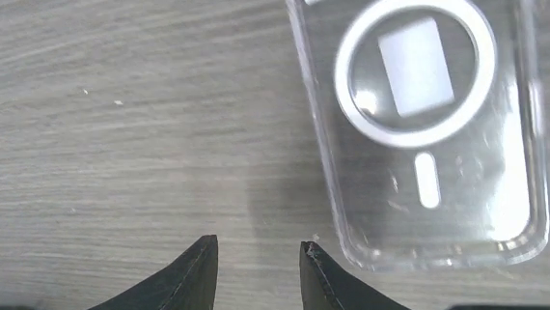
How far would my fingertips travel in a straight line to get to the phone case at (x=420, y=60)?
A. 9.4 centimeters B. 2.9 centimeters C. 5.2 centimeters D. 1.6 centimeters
A.
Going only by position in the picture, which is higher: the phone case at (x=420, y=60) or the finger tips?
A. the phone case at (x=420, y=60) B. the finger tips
A.
